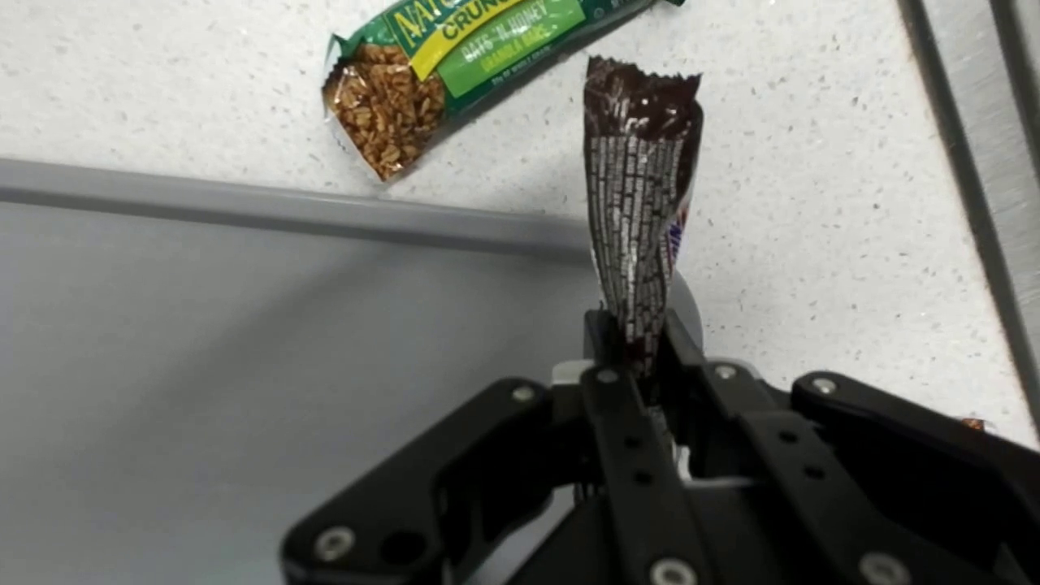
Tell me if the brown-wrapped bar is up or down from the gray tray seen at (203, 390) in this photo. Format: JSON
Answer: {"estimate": "up"}
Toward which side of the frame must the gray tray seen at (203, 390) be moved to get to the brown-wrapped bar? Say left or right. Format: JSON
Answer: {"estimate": "right"}
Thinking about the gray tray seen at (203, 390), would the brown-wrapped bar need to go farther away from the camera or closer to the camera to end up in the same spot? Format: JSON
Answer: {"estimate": "farther"}
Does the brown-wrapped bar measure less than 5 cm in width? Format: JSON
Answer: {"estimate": true}
